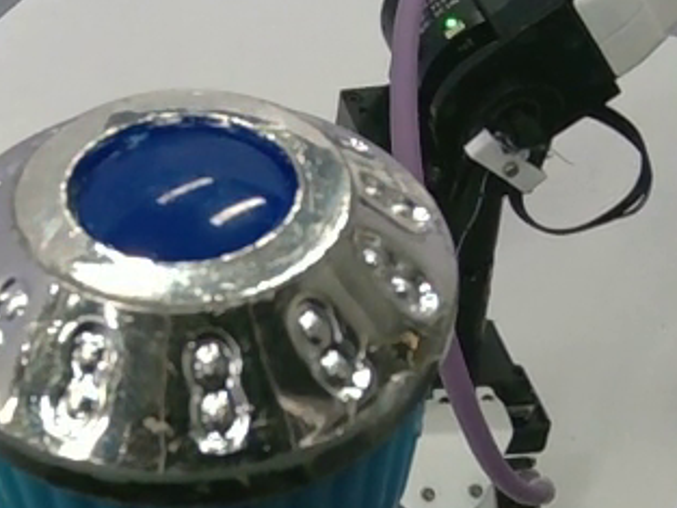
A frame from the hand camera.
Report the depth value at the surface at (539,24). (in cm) 33.0
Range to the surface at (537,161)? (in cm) 36.5
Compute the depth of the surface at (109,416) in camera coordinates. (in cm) 5.9
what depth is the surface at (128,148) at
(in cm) 7.0
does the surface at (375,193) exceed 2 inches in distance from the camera Yes
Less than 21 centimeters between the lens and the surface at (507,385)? No
